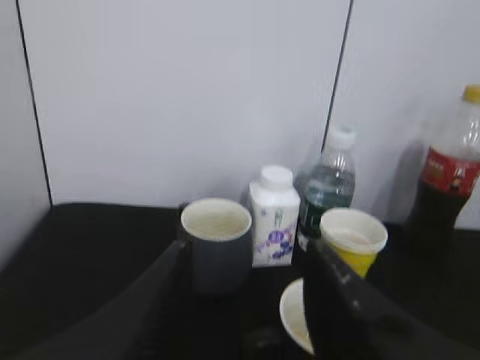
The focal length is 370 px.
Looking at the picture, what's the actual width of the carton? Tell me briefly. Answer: Around 0.054 m, I'd say.
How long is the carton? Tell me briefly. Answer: It comes to about 0.127 m.
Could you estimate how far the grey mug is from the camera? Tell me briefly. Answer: Roughly 0.378 m.
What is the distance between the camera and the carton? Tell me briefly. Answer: Depth: 0.438 m.
